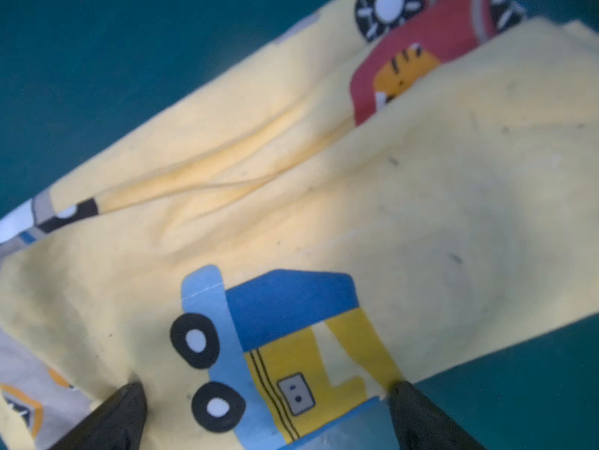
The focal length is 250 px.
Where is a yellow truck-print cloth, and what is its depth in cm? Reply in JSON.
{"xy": [463, 205], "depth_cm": 8.2}
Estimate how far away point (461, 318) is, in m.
0.085
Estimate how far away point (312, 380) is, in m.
0.091
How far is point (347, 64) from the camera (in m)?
0.084
